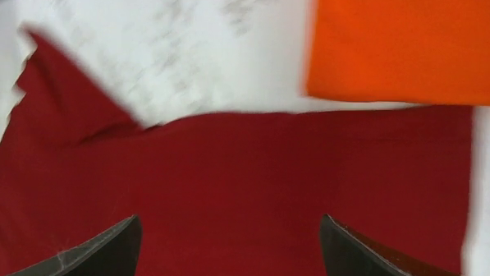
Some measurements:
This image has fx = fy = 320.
**On which side of the fabric @ (391, 42) do the gripper's jaws appear in the photo, left or right?
1: right 2: left**
2

**Which horizontal direction in the frame leads the red cloth @ (230, 191) to the fabric @ (391, 42)?
1: right 2: left**
1

**vertically in the picture, does the red cloth @ (230, 191) go down or up to reach the fabric @ (391, 42)?
1: down 2: up**
2

